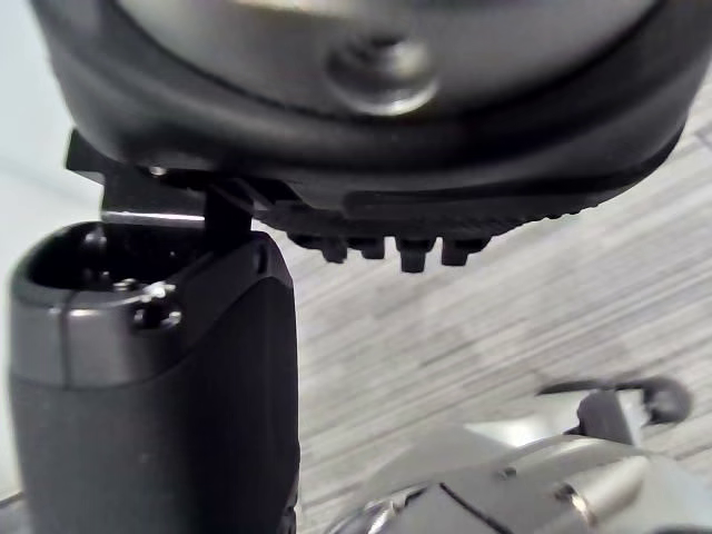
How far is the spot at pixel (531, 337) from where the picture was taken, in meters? Roughly 0.58m
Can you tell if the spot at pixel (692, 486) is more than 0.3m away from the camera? No
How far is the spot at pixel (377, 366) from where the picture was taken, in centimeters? Roughly 68cm
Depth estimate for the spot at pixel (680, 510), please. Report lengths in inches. Roughly 5in
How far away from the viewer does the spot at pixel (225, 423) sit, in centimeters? Roughly 6cm
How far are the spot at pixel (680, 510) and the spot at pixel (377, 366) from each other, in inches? Roughly 22in
